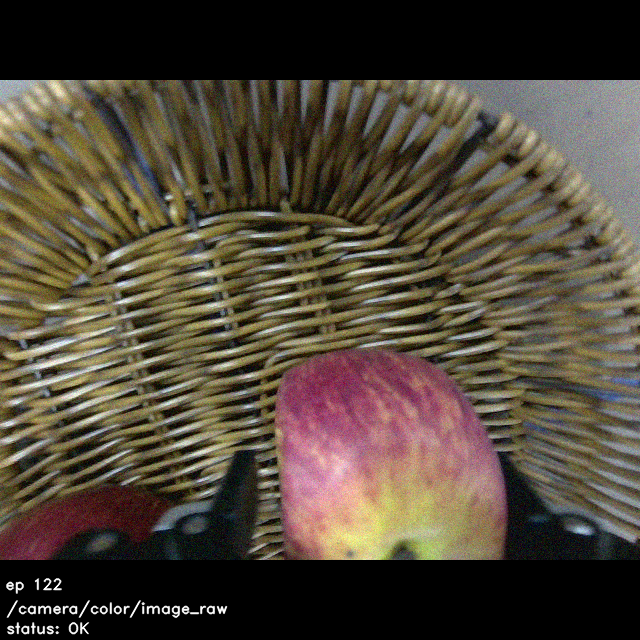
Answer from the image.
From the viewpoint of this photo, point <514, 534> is 11.8 cm away.
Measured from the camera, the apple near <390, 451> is 10.0 cm away.
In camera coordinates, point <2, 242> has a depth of 11.9 cm.
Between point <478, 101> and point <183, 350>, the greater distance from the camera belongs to point <183, 350>.
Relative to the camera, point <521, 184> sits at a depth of 11.7 cm.
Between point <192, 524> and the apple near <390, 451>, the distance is 5.0 cm.
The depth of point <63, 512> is 12.8 cm.
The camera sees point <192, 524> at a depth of 10.8 cm.
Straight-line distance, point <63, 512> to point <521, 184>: 15.1 cm.
